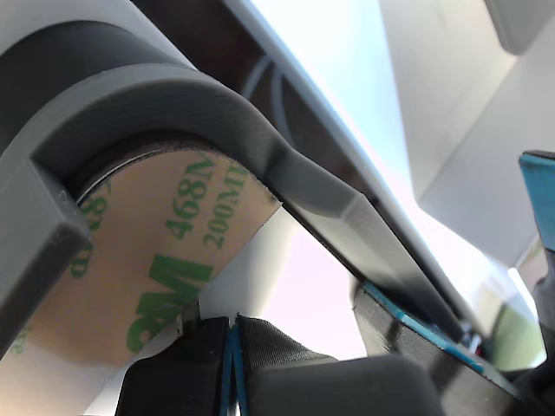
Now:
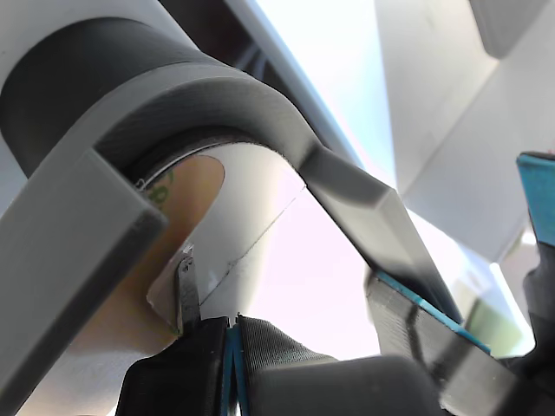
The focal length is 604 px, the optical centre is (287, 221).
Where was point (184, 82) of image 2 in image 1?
[124, 86]
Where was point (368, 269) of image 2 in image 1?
[353, 279]
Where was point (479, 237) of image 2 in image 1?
[496, 241]
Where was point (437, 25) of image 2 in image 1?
[449, 21]
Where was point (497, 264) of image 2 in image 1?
[515, 270]
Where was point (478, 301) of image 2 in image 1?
[504, 306]
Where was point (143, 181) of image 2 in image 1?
[81, 191]
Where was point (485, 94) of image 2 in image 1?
[503, 92]
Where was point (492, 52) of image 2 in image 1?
[510, 48]
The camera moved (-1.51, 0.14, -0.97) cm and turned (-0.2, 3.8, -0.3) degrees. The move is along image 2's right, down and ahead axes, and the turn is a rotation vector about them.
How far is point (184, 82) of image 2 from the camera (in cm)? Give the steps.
Match in image 1: (124, 86)
Lens distortion: too large to triangulate
Depth by eye ≈ 10.3 cm
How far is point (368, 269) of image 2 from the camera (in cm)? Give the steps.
Match in image 1: (353, 279)
Lens distortion: small
Corrected for the turn = (353, 279) rotated by (0.2, -3.8, 0.3) degrees = (312, 277)
Shift in x = 312 - 368 = -56 px
Pixels from centre = 312 - 287 = 25 px
Depth = (focal length × move right - pixels from centre × move ahead) / shift = (604 × (-1.51) - 25 × (-0.97)) / (-56) = (-912.04 - (-24.25)) / (-56) = -887.79 / (-56) = 15.9 cm
